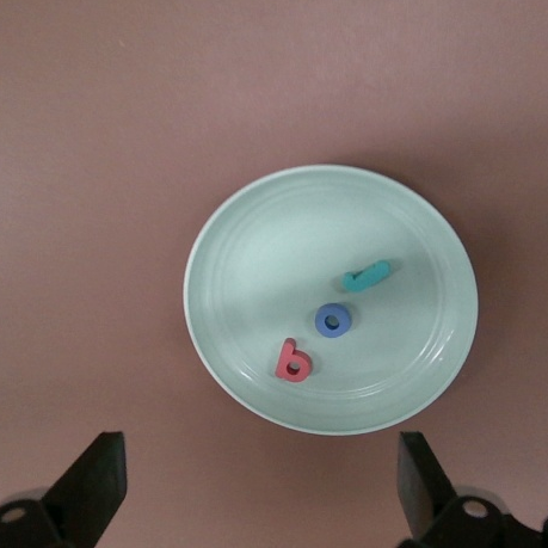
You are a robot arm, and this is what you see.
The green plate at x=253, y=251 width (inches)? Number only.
8

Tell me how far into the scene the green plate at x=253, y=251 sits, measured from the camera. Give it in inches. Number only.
13

